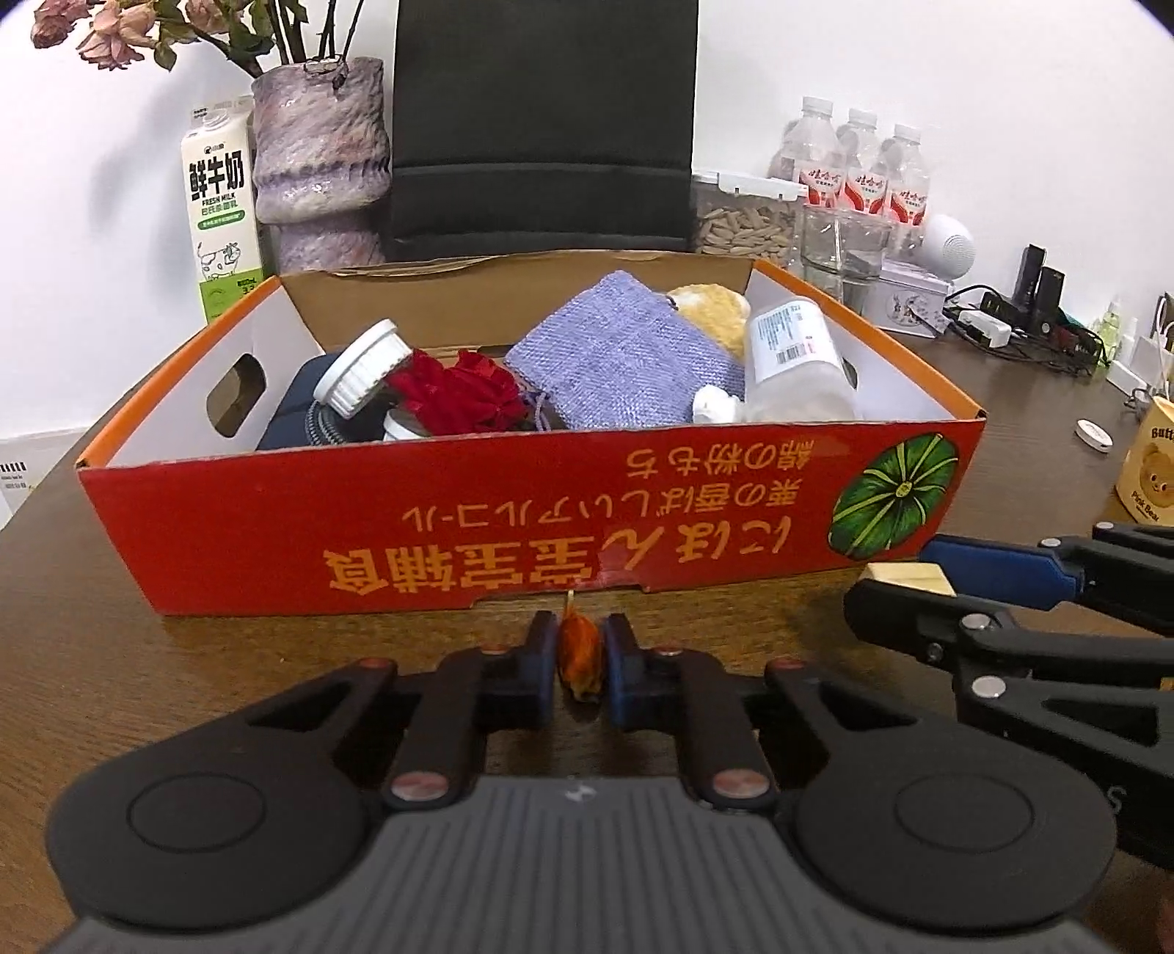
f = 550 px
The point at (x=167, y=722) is 0.00 metres above the work surface.
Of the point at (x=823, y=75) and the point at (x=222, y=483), the point at (x=823, y=75) is higher.
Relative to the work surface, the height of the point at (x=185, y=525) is 0.05 metres.
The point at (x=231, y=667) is 0.00 metres above the work surface.
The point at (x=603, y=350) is 0.06 metres above the work surface.
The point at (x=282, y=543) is 0.04 metres above the work surface.
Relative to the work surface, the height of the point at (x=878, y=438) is 0.07 metres.
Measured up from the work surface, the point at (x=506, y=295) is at 0.04 metres.
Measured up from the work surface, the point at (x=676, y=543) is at 0.03 metres.
